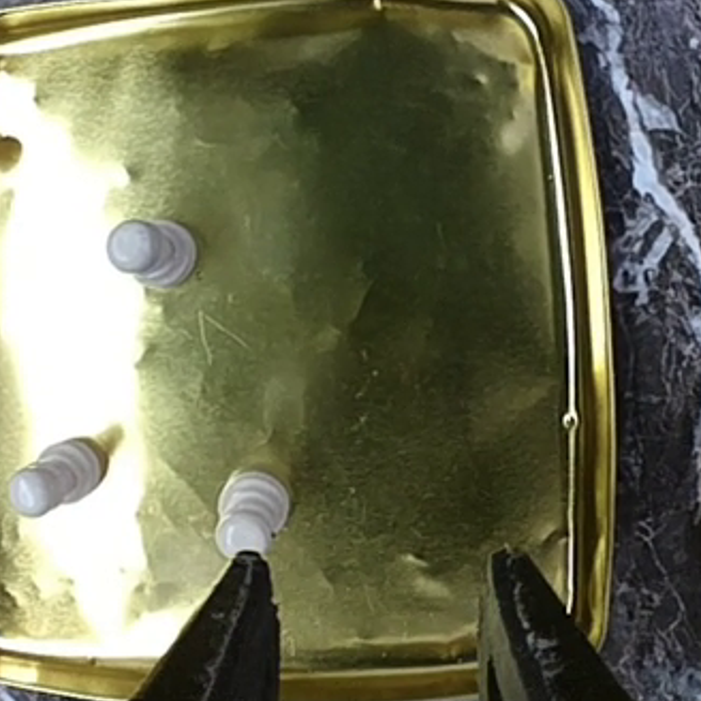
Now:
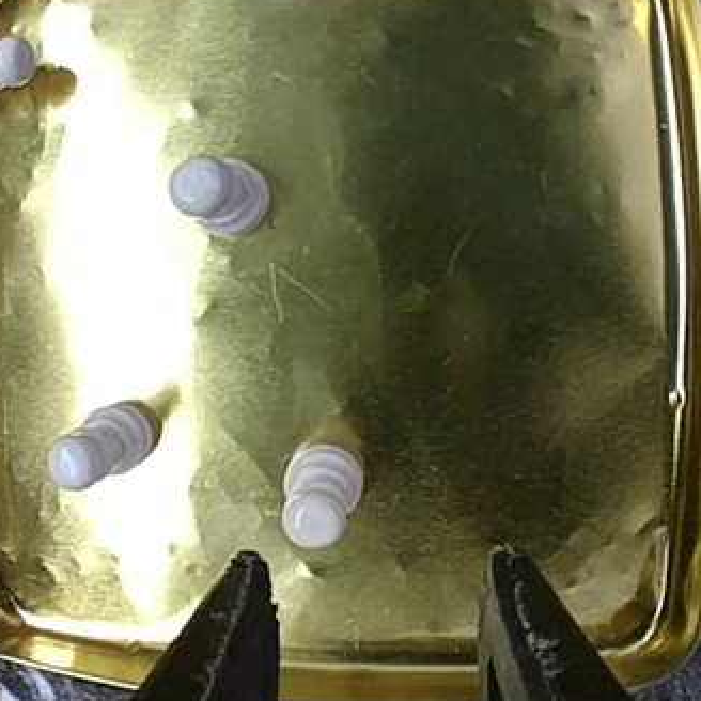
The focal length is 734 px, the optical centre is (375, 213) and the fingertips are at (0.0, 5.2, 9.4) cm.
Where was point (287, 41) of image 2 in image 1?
[208, 112]
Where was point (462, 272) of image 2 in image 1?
[369, 315]
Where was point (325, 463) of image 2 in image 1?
[253, 488]
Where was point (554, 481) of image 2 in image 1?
[462, 499]
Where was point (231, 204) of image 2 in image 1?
[162, 260]
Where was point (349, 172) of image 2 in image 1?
[266, 228]
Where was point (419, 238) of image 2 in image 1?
[330, 286]
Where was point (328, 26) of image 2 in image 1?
[244, 97]
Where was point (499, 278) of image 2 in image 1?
[401, 320]
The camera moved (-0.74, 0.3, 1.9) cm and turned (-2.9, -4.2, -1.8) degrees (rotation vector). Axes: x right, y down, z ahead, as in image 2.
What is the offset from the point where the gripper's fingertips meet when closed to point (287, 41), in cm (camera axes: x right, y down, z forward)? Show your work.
Same point in image 1: (208, 112)
Lens distortion: too large to triangulate
Estimated depth ≈ 15.6 cm
Right of the camera = (x - centre x) * depth / focal length = (287 - 375) * 15.6 / 734 = -1.9 cm
Down from the camera = (y - centre y) * depth / focal length = (41 - 213) * 15.6 / 734 = -3.7 cm
Offset = (right, down, depth) - fingertips = (-1.9, -3.7, 15.6) - (0.0, 5.2, 9.4) = (-1.9, -8.9, 6.2) cm
Would the fingertips close on that exact spot? no
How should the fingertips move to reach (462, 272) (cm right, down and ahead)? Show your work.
Same point in image 1: (369, 315)
Lens distortion: small
Corrected for the turn = (369, 315) rotated by (2.9, 4.2, 1.8) degrees = (420, 278)
Shift in x = 420 - 462 = -42 px
Pixels from centre = 420 - 375 = 45 px
Depth = (focal length * move right - pixels from centre * move ahead) / shift = (734 * (-0.74) - 45 * 1.9) / (-42) = (-543.16 - 85.5) / (-42) = -628.66 / (-42) = 15.0 cm
Right of the camera = (x - centre x) * depth / focal length = (462 - 375) * 15.0 / 734 = 1.8 cm
Down from the camera = (y - centre y) * depth / focal length = (272 - 213) * 15.0 / 734 = 1.2 cm
Offset = (right, down, depth) - fingertips = (1.8, 1.2, 15.0) - (0.0, 5.2, 9.4) = (1.8, -4.0, 5.6) cm
Would the fingertips close on that exact spot? no
